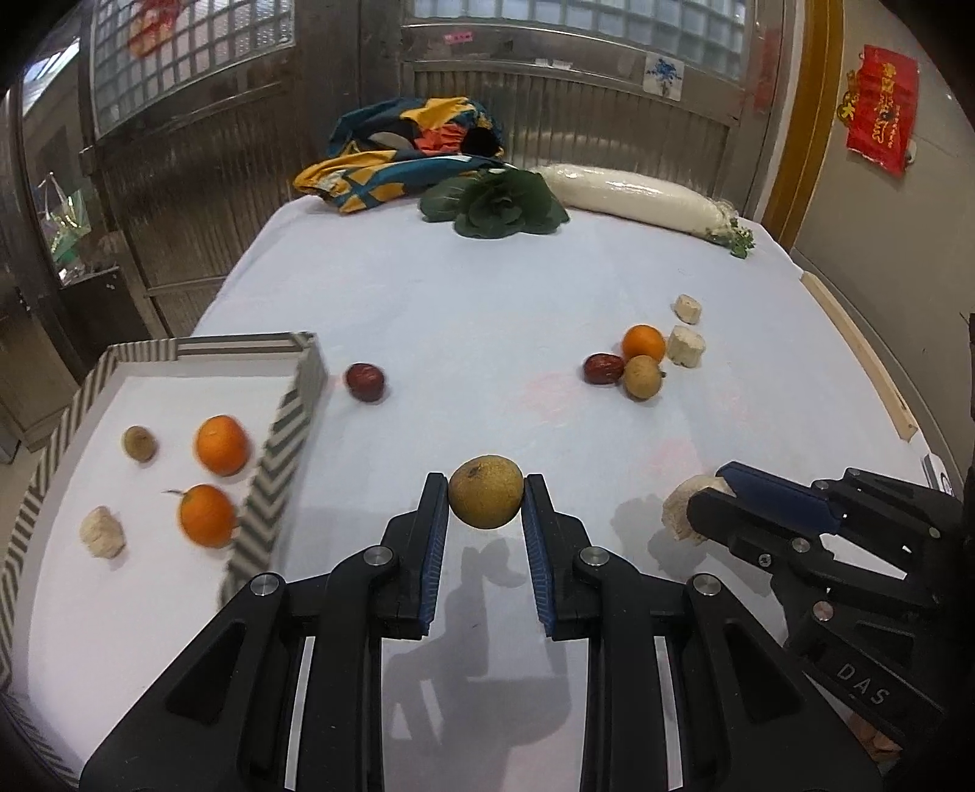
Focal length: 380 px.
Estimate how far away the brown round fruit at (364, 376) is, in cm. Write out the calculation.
Physical size: about 2.3 cm
Edges: (362, 401), (366, 363)
Size in the image = sqrt((366 - 362)^2 + (401 - 363)^2) = 38 px
Distance from the camera = focal length * physical size / size in the image = 380 * 2.3 / 38 = 23.0 cm
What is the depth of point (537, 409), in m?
0.224
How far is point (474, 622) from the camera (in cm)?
14.2
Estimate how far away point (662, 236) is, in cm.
43.2
